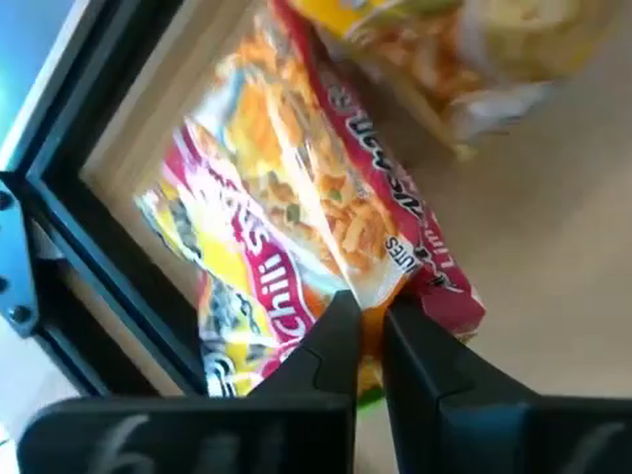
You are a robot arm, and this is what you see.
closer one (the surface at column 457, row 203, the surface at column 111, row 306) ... The surface at column 457, row 203.
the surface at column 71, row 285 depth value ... 21 cm.
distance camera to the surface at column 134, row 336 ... 20 cm.
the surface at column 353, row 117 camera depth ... 12 cm.
